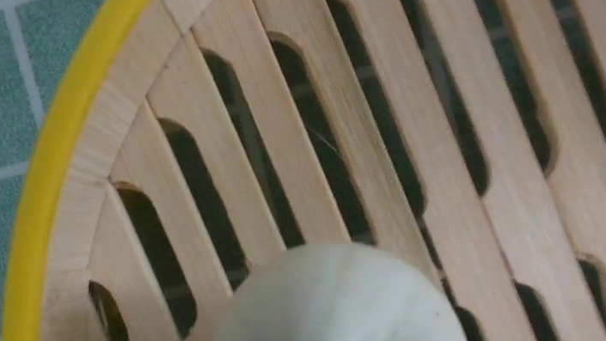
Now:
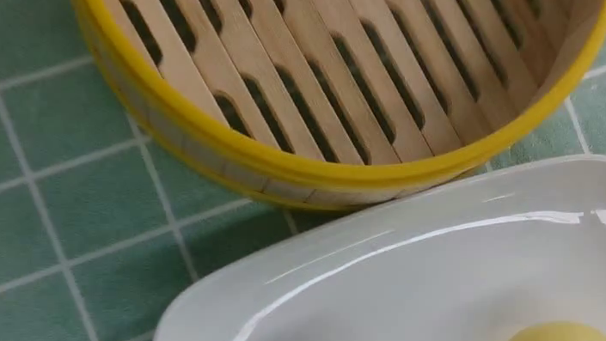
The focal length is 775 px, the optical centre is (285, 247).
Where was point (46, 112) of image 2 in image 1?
out of view
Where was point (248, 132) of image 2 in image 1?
out of view
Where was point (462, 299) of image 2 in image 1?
out of view
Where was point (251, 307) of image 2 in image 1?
out of view
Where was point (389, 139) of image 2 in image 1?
out of view
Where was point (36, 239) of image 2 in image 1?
out of view
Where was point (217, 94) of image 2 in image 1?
out of view
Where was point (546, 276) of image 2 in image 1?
out of view
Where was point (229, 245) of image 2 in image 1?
out of view
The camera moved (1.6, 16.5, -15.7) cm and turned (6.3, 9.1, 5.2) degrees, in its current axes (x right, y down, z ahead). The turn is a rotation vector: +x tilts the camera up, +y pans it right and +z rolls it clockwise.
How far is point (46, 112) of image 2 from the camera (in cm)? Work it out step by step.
In image 1: out of view, so can't triangulate
Depth by eye ~ 33.3 cm
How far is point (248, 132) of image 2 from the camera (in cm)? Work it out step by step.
In image 1: out of view, so can't triangulate
Depth by eye ~ 31.4 cm
